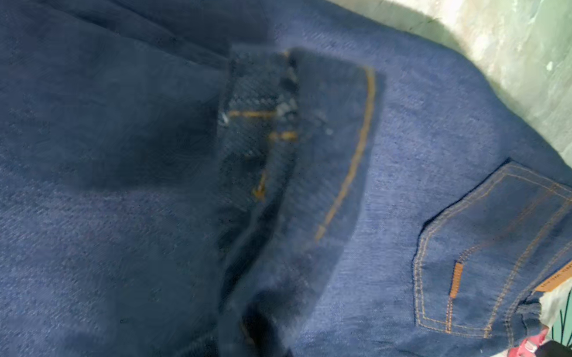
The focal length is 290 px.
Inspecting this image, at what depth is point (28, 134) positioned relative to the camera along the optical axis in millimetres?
95

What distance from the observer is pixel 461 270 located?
0.921 feet

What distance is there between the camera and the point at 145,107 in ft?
0.363

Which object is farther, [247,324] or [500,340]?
[500,340]

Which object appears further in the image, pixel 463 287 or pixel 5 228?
pixel 463 287

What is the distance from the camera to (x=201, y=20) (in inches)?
4.33

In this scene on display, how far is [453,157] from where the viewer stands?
0.199m

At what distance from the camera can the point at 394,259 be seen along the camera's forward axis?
9.08 inches

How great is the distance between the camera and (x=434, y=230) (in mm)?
236

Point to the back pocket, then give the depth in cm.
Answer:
[498,251], 29.3 cm

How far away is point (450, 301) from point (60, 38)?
32.2 centimetres

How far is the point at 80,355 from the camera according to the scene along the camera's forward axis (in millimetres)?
123

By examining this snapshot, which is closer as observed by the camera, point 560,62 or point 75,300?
point 75,300

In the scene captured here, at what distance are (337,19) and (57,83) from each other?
0.118 meters

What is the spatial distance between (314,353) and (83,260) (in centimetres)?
16.7

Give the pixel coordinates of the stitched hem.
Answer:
(294, 124)

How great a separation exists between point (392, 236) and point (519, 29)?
0.176 metres

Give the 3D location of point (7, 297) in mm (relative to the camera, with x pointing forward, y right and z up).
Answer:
(104, -108, -43)

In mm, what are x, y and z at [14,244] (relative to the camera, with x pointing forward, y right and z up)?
(100, -102, -23)
